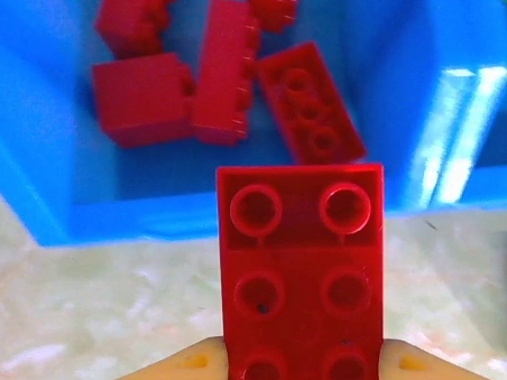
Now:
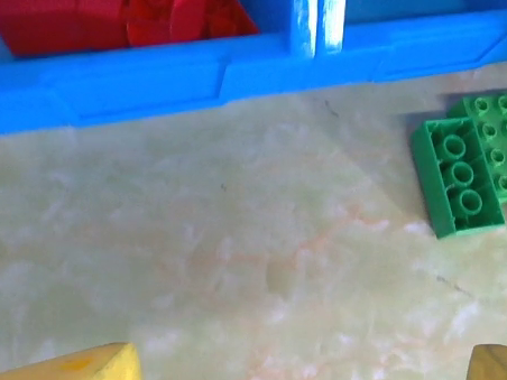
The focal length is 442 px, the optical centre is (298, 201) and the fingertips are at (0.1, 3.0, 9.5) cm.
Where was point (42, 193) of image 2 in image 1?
[129, 288]
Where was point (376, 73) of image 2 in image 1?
[490, 204]
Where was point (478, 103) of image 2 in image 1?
out of view
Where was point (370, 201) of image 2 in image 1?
[455, 329]
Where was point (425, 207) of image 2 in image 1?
out of view
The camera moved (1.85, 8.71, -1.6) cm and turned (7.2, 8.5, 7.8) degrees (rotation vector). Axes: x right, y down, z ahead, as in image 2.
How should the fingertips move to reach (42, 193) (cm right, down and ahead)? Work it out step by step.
Match in image 1: (129, 288)
Lens distortion: small
Without the rotation = (129, 288) rotated by (-7.2, -8.5, -7.8) degrees = (60, 386)
Parallax in y = 386 - 193 = 193 px
Pixels from centre = 386 - 201 = 185 px
Depth = (focal length * move down - pixels from centre * move ahead) / parallax = (442 * 8.71 - 185 * (-1.6)) / 193 = (3849.82 - (-296)) / 193 = 4145.82 / 193 = 21.5 cm
Right of the camera = (x - centre x) * depth / focal length = (42 - 298) * 21.5 / 442 = -12.5 cm
Down from the camera = (y - centre y) * depth / focal length = (193 - 201) * 21.5 / 442 = -0.4 cm
Offset = (right, down, depth) - fingertips = (-12.5, -0.4, 21.5) - (0.1, 3.0, 9.5) = (-12.6, -3.4, 12.0) cm
Between the fingers? no
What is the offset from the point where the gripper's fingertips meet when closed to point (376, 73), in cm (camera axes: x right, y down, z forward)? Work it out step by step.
Match in image 1: (490, 204)
Lens distortion: small
Without the rotation = (490, 204) rotated by (-7.2, -8.5, -7.8) degrees = (420, 238)
Parallax in y = 238 - 73 = 165 px
Pixels from centre = 238 - 201 = 37 px
Depth = (focal length * move down - pixels from centre * move ahead) / parallax = (442 * 8.71 - 37 * (-1.6)) / 165 = (3849.82 - (-59.2)) / 165 = 3909.02 / 165 = 23.7 cm
Right of the camera = (x - centre x) * depth / focal length = (376 - 298) * 23.7 / 442 = 4.2 cm
Down from the camera = (y - centre y) * depth / focal length = (73 - 201) * 23.7 / 442 = -6.9 cm
Offset = (right, down, depth) - fingertips = (4.2, -6.9, 23.7) - (0.1, 3.0, 9.5) = (4.1, -9.9, 14.2) cm
Between the fingers? no
